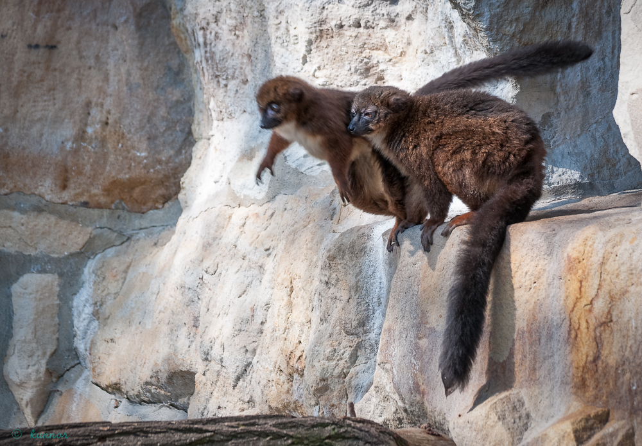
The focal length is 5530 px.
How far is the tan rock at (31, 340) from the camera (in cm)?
1008.2
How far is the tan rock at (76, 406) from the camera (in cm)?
1001.8
